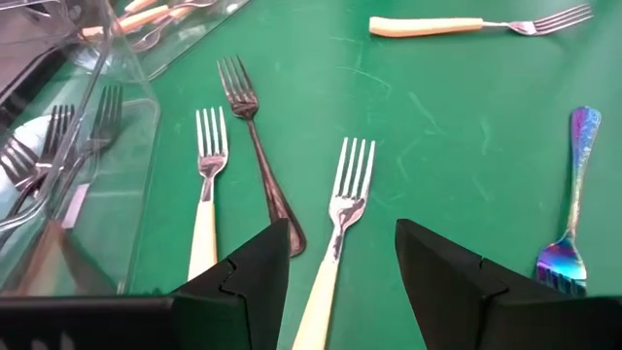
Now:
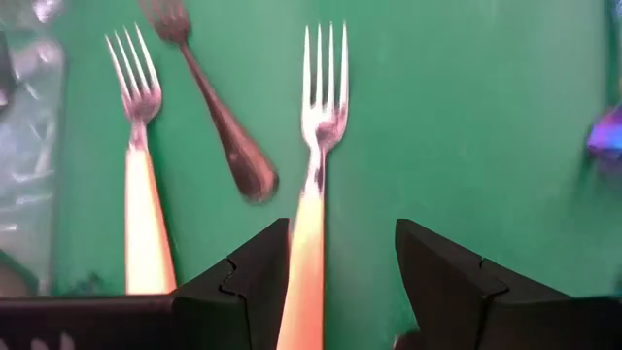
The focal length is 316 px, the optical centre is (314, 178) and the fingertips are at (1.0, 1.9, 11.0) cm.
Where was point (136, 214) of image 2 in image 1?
[198, 253]
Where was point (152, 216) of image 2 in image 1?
[210, 260]
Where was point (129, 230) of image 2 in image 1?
[191, 265]
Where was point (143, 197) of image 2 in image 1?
[205, 241]
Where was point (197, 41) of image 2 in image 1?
[261, 121]
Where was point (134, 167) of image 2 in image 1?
[200, 216]
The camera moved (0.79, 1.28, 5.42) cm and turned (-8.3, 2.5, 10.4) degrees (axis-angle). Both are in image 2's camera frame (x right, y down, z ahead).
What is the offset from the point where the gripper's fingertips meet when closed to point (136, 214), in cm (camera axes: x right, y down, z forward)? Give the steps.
Same point in image 1: (198, 253)
Lens distortion: small
Corrected for the turn = (198, 253) rotated by (8.3, -2.5, -10.4) degrees = (197, 227)
Parallax in x = 197 - 136 = 61 px
Pixels from centre = 197 - 314 = -117 px
Depth = (focal length × move right - pixels from centre × move ahead) / parallax = (316 × 0.79 - (-117) × 5.42) / 61 = (249.64 - (-634.14)) / 61 = 883.78 / 61 = 14.5 cm
Right of the camera = (x - centre x) × depth / focal length = (136 - 314) × 14.5 / 316 = -8.2 cm
Down from the camera = (y - centre y) × depth / focal length = (214 - 178) × 14.5 / 316 = 1.7 cm
Offset = (right, down, depth) - fingertips = (-8.2, 1.7, 14.5) - (1.0, 1.9, 11.0) = (-9.2, -0.2, 3.5) cm
Would the fingertips close on that exact spot? no
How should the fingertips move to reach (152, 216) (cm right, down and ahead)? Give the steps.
Same point in image 1: (210, 260)
Lens distortion: small
Corrected for the turn = (210, 260) rotated by (8.3, -2.5, -10.4) degrees = (210, 232)
Parallax in x = 210 - 152 = 58 px
Pixels from centre = 210 - 314 = -104 px
Depth = (focal length × move right - pixels from centre × move ahead) / parallax = (316 × 0.79 - (-104) × 5.42) / 58 = (249.64 - (-563.68)) / 58 = 813.32 / 58 = 14.0 cm
Right of the camera = (x - centre x) × depth / focal length = (152 - 314) × 14.0 / 316 = -7.2 cm
Down from the camera = (y - centre y) × depth / focal length = (216 - 178) × 14.0 / 316 = 1.7 cm
Offset = (right, down, depth) - fingertips = (-7.2, 1.7, 14.0) - (1.0, 1.9, 11.0) = (-8.2, -0.2, 3.0) cm
Would the fingertips close on that exact spot? no
